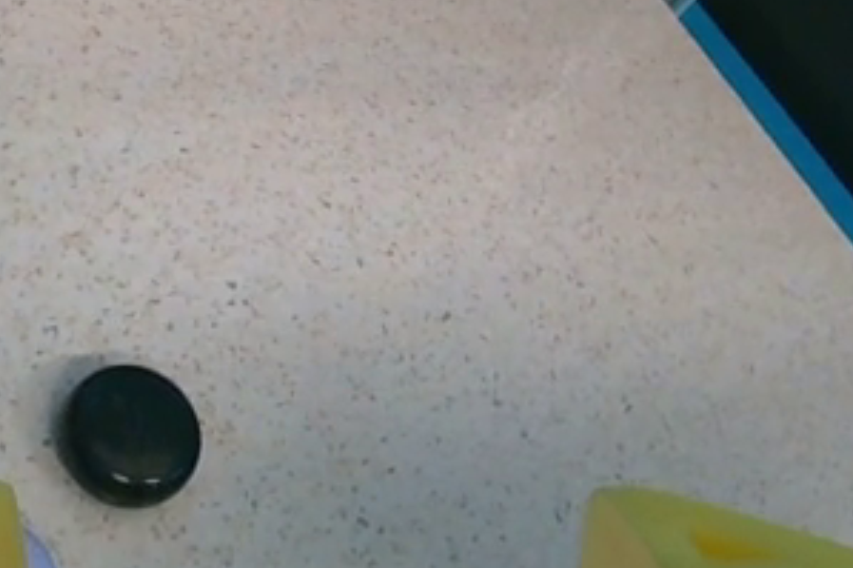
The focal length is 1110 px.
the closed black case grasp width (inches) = 1.9
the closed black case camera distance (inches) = 14.4
